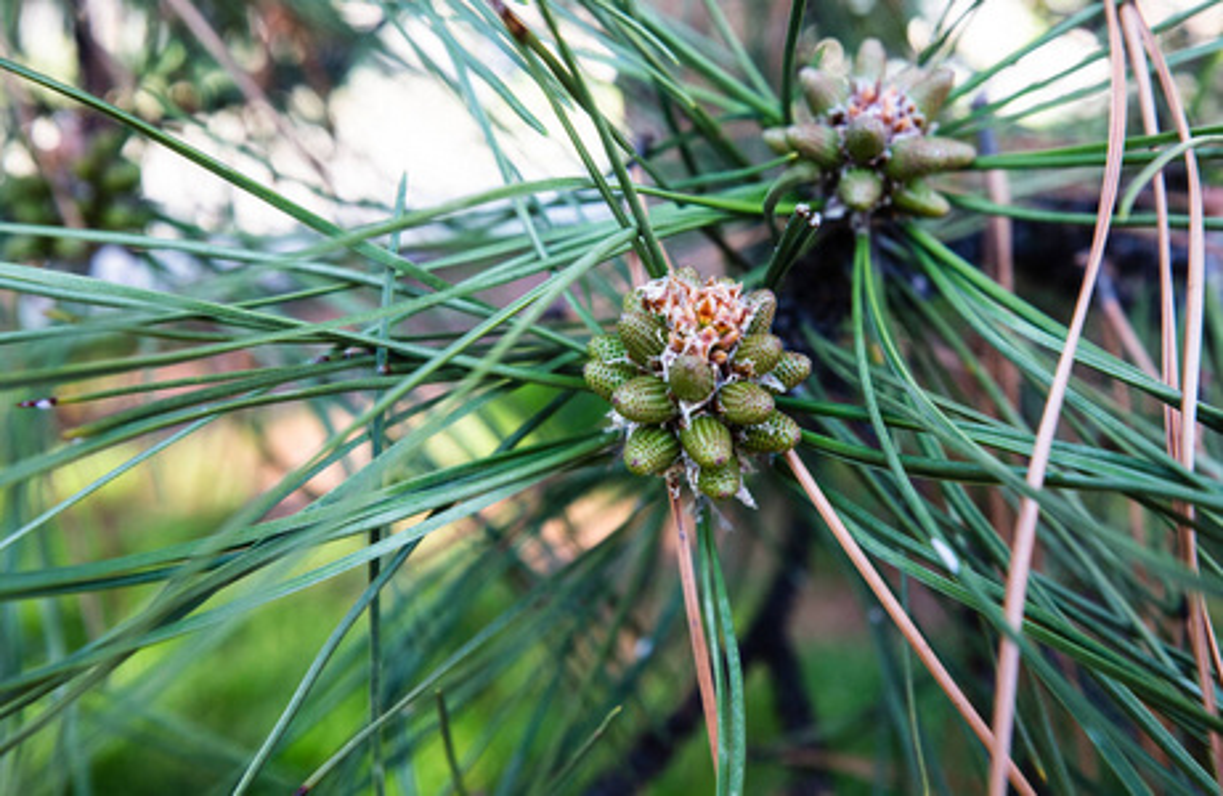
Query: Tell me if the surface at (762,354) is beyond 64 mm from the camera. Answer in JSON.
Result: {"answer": true}
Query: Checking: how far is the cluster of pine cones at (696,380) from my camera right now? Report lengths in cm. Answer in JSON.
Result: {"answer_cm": 14.8}
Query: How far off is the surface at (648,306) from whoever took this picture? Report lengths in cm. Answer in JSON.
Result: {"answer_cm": 15.9}
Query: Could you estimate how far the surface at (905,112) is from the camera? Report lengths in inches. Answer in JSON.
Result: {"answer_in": 7.2}
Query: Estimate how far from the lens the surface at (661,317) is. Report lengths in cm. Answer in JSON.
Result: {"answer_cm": 15.8}
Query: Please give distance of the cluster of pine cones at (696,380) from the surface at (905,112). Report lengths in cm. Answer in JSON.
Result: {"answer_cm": 7.2}
